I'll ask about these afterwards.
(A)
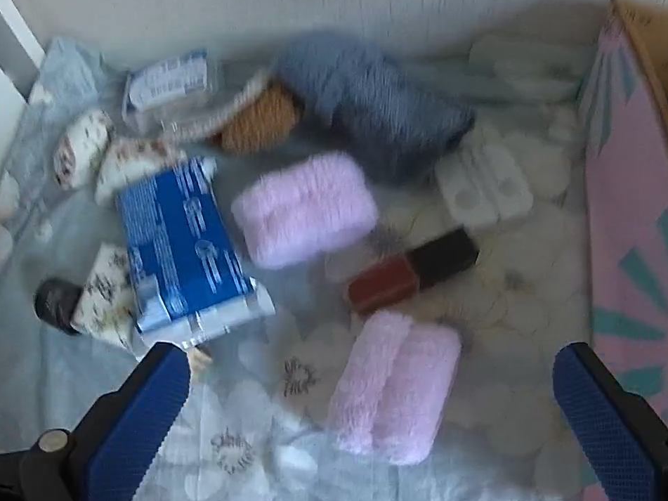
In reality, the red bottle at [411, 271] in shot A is 26 mm wide.
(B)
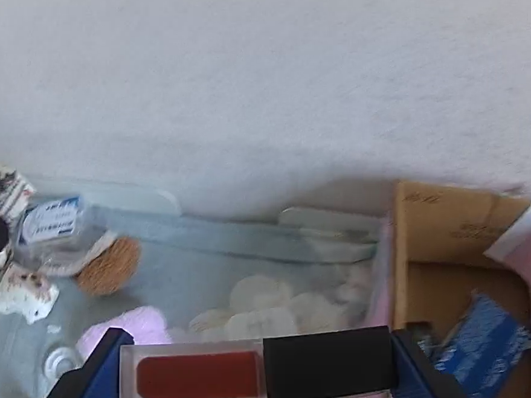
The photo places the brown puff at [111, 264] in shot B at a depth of 313 mm.
